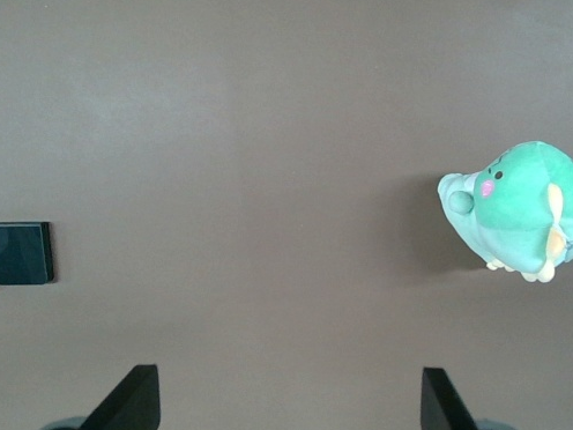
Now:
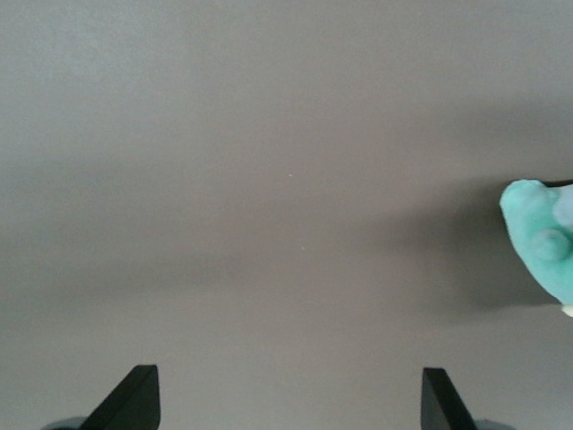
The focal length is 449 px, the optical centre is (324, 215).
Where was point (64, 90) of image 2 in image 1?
[146, 116]
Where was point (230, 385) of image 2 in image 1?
[245, 338]
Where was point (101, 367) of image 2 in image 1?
[148, 322]
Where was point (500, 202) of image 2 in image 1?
[437, 190]
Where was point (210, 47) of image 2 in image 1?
[243, 88]
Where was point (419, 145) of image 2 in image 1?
[380, 151]
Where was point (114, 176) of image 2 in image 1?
[173, 173]
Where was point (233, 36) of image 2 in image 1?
[258, 81]
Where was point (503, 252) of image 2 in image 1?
[443, 228]
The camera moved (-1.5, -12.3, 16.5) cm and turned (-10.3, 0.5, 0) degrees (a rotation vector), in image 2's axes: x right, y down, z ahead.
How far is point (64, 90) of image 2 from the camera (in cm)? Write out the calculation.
Match in image 1: (146, 116)
Lens distortion: small
With the camera's turn undone = (146, 116) rotated by (10.3, -0.5, 0) degrees = (131, 26)
Disparity in x = 131 - 64 = 67 px
Pixels from centre = 131 - 324 = -193 px
Depth = (focal length * move right - pixels from centre * move ahead) / disparity = (449 * (-1.5) - (-193) * 16.5) / 67 = (-673.5 - (-3184.5)) / 67 = 2511 / 67 = 37.5 cm
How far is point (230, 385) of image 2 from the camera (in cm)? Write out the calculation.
Match in image 1: (245, 338)
Lens distortion: small
With the camera's turn undone = (245, 338) rotated by (10.3, -0.5, 0) degrees = (244, 255)
Disparity in y = 255 - 385 = -130 px
Pixels from centre = 255 - 215 = 40 px
Depth = (focal length * move down - pixels from centre * move ahead) / disparity = (449 * (-12.3) - 40 * 16.5) / (-130) = (-5522.7 - 660) / (-130) = -6182.7 / (-130) = 47.6 cm
